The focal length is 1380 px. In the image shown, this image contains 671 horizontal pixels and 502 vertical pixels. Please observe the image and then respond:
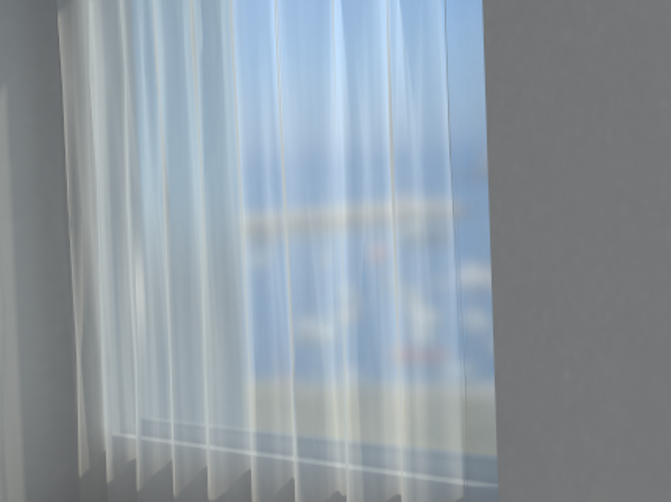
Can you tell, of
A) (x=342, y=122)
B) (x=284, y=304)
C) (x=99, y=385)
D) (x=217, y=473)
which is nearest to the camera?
(x=342, y=122)

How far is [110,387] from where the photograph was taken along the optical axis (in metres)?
6.15

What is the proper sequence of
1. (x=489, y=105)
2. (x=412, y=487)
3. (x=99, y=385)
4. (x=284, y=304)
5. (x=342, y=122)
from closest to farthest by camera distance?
(x=489, y=105) < (x=412, y=487) < (x=342, y=122) < (x=284, y=304) < (x=99, y=385)

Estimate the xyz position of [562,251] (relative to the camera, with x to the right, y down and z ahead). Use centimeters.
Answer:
(60, 0, 363)

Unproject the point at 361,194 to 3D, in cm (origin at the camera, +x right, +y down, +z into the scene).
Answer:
(9, -18, 454)

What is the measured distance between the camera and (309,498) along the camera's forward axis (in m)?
4.78

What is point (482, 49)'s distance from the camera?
13.2 feet

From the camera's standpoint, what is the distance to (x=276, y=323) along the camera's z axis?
16.5 ft

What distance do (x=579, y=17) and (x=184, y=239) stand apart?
2433mm

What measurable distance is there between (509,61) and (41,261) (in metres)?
3.48

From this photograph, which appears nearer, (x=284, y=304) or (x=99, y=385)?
(x=284, y=304)

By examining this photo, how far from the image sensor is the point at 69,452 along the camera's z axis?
6.70 m

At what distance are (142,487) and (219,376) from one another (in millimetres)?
833

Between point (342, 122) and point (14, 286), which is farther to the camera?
point (14, 286)

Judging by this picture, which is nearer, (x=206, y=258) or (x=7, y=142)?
(x=206, y=258)

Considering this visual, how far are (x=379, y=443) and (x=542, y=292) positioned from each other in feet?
3.43

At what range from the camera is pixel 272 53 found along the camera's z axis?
200 inches

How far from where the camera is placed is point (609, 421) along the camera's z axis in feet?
11.4

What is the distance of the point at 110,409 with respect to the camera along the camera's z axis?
20.2ft

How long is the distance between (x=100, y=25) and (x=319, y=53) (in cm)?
172

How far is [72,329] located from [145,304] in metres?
0.82

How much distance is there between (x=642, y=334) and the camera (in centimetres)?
338

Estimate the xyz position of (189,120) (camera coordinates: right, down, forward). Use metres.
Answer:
(-0.58, -0.51, 5.60)
